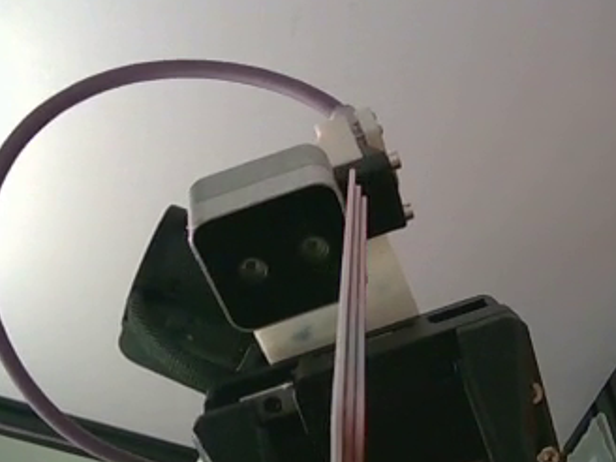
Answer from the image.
Input: Which has the larger depth value, point (432,156) or point (310,252)?
Output: point (432,156)
Input: how far apart point (138,4) and point (310,252)
Output: about 42.3 cm
Input: which one closer to camera, point (596,342) or point (395,348)?
Output: point (395,348)
